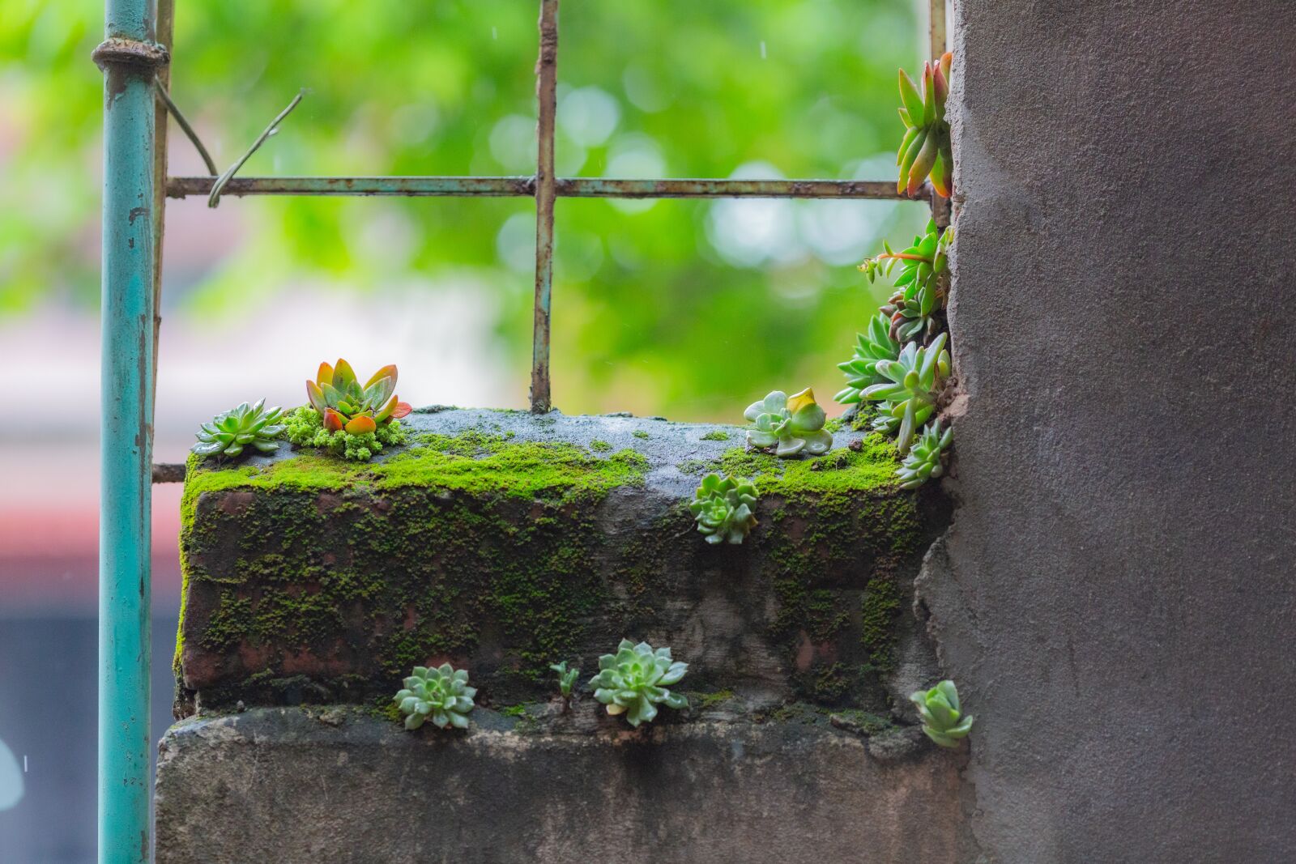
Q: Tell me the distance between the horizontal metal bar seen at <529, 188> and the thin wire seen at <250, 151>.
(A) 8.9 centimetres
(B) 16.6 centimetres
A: (A) 8.9 centimetres
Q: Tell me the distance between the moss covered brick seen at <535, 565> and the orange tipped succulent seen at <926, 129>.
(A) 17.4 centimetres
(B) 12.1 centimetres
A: (A) 17.4 centimetres
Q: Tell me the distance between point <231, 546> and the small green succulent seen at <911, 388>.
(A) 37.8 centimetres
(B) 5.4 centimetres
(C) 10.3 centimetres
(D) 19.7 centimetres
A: (D) 19.7 centimetres
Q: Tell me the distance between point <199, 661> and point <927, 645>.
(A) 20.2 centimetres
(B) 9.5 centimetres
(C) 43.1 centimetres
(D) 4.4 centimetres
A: (A) 20.2 centimetres
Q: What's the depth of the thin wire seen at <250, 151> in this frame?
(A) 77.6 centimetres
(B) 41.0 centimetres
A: (B) 41.0 centimetres
